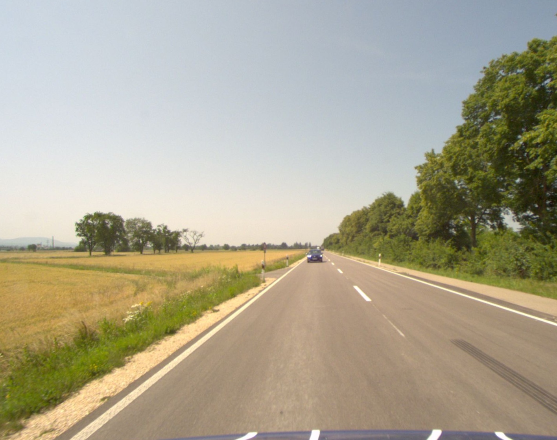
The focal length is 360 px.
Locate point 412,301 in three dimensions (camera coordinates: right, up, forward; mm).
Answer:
(4155, -2505, 10394)

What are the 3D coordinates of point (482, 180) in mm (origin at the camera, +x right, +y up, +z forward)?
(12500, 2403, 20829)

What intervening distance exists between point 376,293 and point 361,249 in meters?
64.2

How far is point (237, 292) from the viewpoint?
13841mm

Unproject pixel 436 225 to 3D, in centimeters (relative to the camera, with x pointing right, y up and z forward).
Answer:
(1576, -53, 3388)

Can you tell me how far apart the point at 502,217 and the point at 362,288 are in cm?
2483

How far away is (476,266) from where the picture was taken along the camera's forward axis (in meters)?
21.0

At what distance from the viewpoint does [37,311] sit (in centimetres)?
1437

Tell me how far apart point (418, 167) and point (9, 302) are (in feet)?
107

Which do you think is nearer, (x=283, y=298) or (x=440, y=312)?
(x=440, y=312)

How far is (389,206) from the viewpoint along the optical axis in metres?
67.2

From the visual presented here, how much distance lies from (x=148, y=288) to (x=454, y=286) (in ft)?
55.0

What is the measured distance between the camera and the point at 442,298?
11138mm

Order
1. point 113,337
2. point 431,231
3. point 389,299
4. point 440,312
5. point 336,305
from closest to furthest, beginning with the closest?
point 113,337, point 440,312, point 336,305, point 389,299, point 431,231

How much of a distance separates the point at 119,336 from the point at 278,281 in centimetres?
1098

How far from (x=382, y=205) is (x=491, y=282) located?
54.7 meters

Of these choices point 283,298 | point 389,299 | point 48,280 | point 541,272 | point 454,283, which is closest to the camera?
point 389,299

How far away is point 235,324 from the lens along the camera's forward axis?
8.16 metres

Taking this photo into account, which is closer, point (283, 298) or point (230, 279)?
point (283, 298)

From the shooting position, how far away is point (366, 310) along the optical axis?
892 centimetres

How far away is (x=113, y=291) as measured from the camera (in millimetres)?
21123

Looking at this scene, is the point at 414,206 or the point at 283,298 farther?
the point at 414,206

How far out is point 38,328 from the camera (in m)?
11.2
